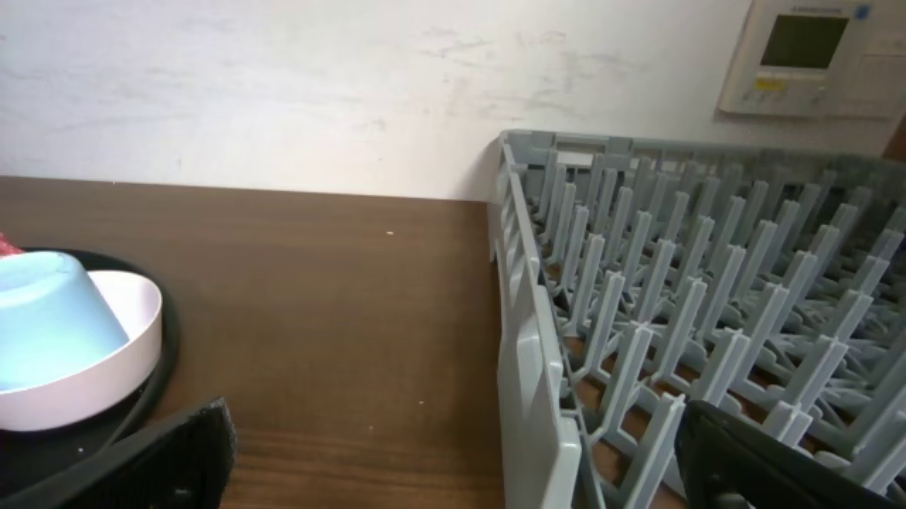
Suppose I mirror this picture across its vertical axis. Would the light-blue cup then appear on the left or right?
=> right
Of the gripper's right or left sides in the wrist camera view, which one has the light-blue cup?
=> left
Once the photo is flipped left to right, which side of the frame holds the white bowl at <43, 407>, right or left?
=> right
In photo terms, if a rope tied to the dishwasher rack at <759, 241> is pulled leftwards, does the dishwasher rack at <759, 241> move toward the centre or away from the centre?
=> toward the centre
